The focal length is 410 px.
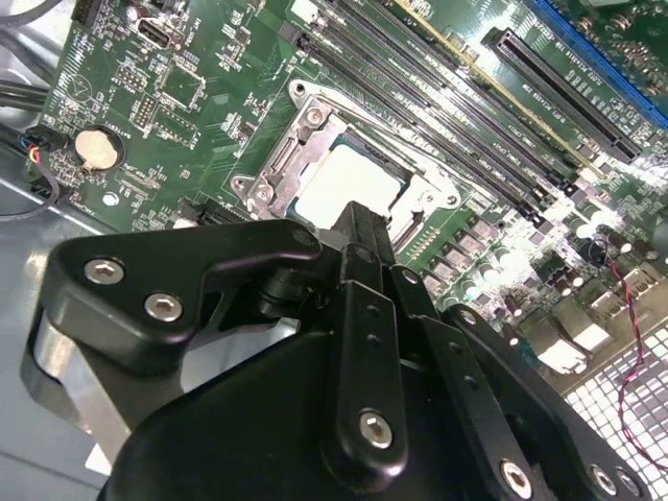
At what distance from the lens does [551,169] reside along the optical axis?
0.204 metres

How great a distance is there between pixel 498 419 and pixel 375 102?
0.154 metres

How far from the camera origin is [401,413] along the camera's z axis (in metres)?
0.069

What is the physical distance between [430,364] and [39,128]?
20.9 cm

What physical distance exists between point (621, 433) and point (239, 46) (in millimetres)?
258

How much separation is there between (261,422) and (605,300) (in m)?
0.232

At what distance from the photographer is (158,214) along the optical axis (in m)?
0.224

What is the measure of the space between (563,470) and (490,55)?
16.8 centimetres

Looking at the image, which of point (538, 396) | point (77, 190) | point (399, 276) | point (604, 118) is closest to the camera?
point (538, 396)

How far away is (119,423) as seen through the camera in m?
0.062

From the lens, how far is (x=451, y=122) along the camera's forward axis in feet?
0.645

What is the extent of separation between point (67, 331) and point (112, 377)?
0.44 inches

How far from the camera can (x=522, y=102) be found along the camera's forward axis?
19.3 centimetres

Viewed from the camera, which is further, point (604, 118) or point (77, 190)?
point (77, 190)

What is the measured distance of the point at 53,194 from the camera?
8.07 inches

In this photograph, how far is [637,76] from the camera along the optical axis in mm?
169

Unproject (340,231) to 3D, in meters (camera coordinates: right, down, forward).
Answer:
(0.003, -0.006, 0.153)

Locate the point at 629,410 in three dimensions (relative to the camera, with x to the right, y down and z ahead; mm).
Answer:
(147, 80, 202)

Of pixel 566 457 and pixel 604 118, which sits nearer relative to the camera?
pixel 566 457

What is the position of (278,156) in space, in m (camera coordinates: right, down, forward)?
(-0.026, -0.045, 0.201)

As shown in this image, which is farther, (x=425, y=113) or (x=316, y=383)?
(x=425, y=113)

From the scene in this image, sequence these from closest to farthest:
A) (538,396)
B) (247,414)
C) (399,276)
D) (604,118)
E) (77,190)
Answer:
(247,414) < (538,396) < (399,276) < (604,118) < (77,190)

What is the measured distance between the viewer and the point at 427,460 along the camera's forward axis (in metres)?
0.070
